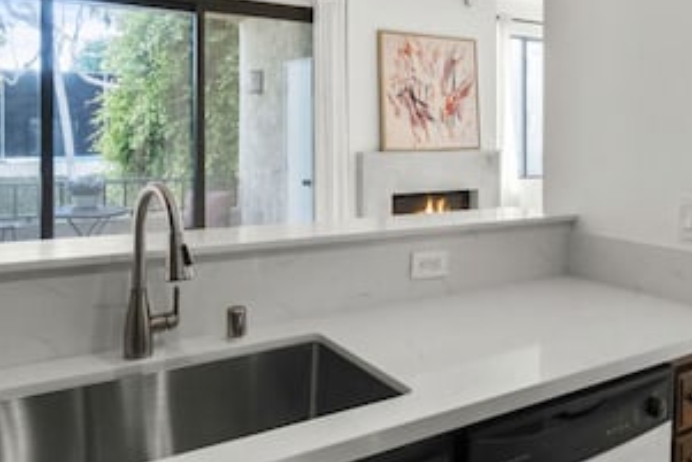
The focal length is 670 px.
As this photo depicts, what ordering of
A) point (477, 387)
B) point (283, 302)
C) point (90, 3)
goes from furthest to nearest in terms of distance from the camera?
point (90, 3), point (283, 302), point (477, 387)

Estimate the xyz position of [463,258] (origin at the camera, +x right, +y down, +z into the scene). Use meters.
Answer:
(0.35, 0.08, 1.94)

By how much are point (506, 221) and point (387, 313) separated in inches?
19.1

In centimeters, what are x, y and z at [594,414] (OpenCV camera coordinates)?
(48, 35, 127)

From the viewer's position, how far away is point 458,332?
5.08ft

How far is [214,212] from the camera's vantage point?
16.7ft

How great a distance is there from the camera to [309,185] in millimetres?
5350

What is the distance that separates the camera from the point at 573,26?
1996mm

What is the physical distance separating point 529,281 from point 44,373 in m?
1.25

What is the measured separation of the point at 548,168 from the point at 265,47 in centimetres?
343

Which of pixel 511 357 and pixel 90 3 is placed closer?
pixel 511 357

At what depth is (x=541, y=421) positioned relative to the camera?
4.01 ft

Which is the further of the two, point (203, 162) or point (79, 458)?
point (203, 162)

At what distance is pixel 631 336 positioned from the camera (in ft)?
4.72

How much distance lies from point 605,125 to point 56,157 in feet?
12.3

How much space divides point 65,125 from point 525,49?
4.14 m

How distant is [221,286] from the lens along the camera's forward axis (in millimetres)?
1657

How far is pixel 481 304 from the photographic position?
70.2 inches

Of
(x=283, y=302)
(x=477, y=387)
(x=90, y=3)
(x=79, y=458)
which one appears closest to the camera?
(x=477, y=387)

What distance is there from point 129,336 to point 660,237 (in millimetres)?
1337

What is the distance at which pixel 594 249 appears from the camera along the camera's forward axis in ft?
6.54

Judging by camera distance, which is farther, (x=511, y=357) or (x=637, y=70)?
(x=637, y=70)

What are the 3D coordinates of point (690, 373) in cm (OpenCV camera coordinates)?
(78, 33, 145)
